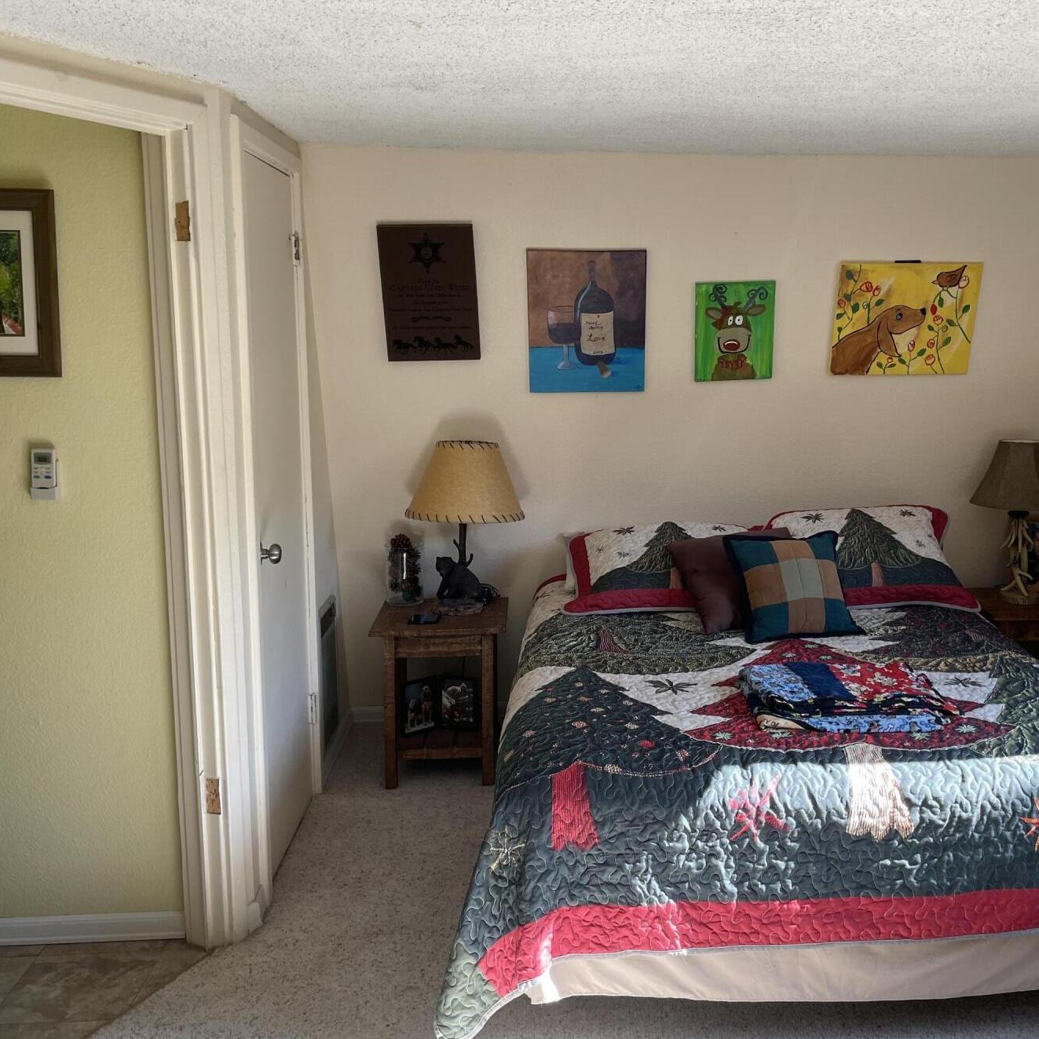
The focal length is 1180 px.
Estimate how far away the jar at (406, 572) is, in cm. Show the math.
Edge pixels: (401, 533), (405, 603)
Real size: about 25.6 cm
Size in pixels = sqrt((405 - 401)^2 + (603 - 533)^2) = 70 px
Depth = focal length * real size / size in pixels = 1180 * 25.6 / 70 = 431.5 cm
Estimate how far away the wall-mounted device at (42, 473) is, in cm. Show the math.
Edge pixels: (44, 446), (45, 500)
Real size: about 12.9 cm
Size in pixels = sqrt((45 - 44)^2 + (500 - 446)^2) = 54 px
Depth = focal length * real size / size in pixels = 1180 * 12.9 / 54 = 281.9 cm
